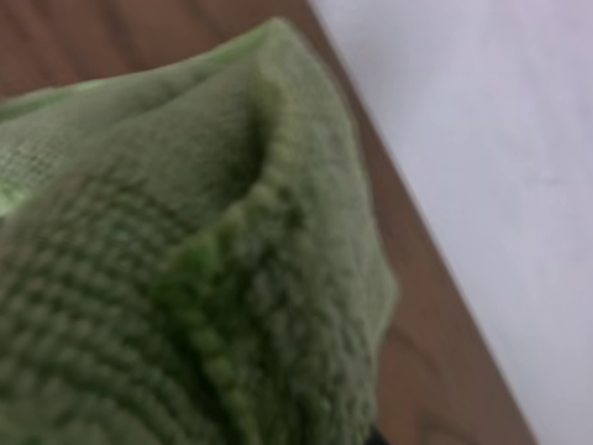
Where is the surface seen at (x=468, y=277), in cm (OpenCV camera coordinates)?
(14.5, 4.6, 34.0)

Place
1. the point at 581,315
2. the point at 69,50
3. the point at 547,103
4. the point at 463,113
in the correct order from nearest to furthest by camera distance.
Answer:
the point at 69,50, the point at 547,103, the point at 463,113, the point at 581,315

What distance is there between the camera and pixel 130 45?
0.182 m

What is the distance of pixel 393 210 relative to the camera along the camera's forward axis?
297 millimetres

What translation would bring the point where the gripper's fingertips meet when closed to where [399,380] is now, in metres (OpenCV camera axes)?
(0.080, 0.083, 0.204)

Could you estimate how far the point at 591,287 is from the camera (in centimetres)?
29.2

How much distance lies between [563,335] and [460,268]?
103 mm

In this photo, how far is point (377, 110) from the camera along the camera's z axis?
0.280m

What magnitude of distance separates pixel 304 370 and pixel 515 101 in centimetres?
22.8

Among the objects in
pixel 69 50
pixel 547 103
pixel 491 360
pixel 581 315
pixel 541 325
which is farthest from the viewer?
pixel 491 360

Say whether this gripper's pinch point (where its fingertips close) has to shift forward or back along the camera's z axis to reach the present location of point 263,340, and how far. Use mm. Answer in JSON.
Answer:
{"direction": "back", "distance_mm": 28}

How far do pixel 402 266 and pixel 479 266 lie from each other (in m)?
0.075

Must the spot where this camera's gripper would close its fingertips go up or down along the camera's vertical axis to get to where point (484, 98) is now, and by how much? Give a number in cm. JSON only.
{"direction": "up", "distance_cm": 10.8}

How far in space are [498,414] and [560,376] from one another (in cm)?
6.7

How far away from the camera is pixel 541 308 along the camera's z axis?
32.8cm

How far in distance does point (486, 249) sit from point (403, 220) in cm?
7.1

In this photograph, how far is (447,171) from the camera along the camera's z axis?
28.5cm

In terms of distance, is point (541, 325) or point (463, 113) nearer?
point (463, 113)

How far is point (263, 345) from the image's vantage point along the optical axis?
2.63 inches

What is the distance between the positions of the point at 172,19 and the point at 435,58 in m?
0.152

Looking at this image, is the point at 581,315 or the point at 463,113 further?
the point at 581,315

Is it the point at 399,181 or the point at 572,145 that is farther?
the point at 399,181

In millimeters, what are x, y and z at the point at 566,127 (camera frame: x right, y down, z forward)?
(152, -53, 227)

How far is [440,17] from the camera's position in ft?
0.743

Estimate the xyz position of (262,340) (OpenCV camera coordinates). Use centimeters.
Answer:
(-0.6, 2.0, 6.7)

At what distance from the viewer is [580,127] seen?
22.4 centimetres

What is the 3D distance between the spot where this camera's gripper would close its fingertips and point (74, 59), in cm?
15.7
